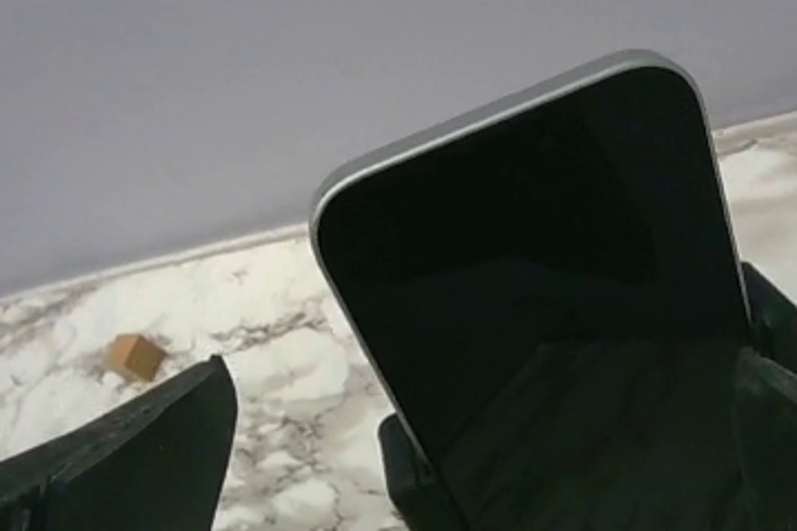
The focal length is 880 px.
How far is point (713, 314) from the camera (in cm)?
16.8
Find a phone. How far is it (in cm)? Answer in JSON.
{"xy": [547, 227], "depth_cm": 15.1}
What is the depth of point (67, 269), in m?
0.734
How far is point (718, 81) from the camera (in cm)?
45.6
